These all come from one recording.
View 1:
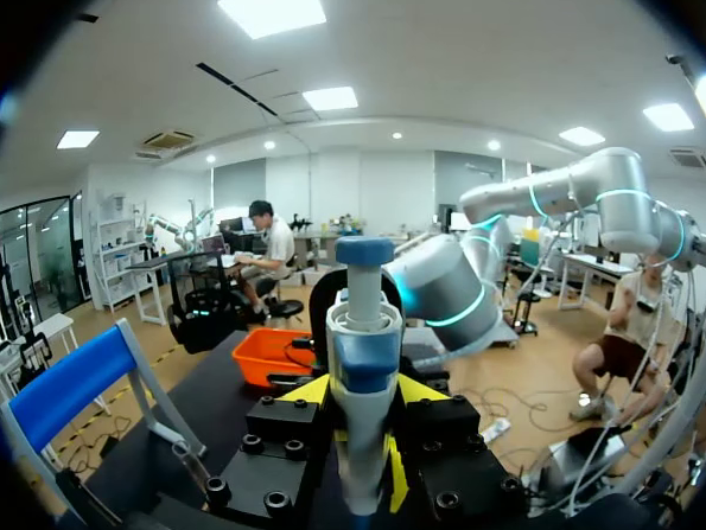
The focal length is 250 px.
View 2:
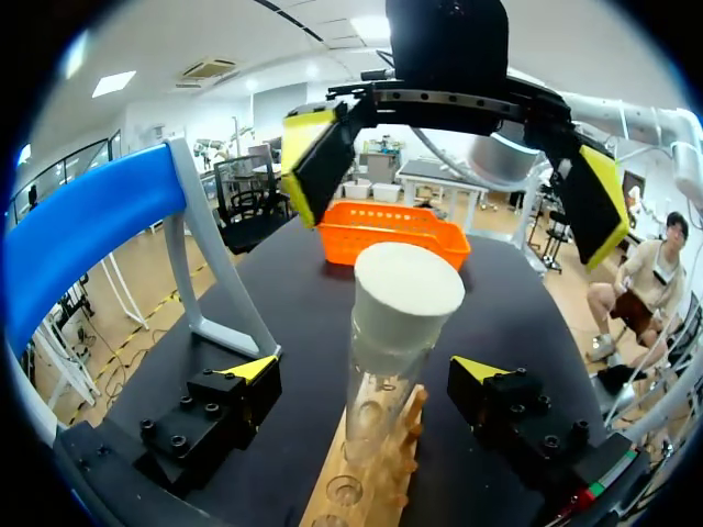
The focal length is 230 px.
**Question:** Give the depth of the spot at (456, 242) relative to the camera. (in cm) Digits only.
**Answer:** 47

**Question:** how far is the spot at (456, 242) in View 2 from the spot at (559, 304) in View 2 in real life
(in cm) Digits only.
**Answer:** 185

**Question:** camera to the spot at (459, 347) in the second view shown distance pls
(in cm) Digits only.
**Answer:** 29

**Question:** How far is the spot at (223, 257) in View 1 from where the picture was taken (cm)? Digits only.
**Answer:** 227

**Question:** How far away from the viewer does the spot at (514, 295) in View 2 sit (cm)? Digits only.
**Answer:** 39

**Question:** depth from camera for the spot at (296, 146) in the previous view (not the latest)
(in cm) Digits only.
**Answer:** 462

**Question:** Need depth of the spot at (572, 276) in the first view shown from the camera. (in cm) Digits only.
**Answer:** 337

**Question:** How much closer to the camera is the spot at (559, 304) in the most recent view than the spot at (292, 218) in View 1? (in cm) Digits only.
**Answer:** 400

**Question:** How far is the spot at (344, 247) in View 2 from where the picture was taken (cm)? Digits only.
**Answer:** 44

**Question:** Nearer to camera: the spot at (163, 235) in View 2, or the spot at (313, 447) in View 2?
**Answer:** spot at (313, 447) in View 2

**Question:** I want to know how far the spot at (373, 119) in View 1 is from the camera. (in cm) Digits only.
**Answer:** 329

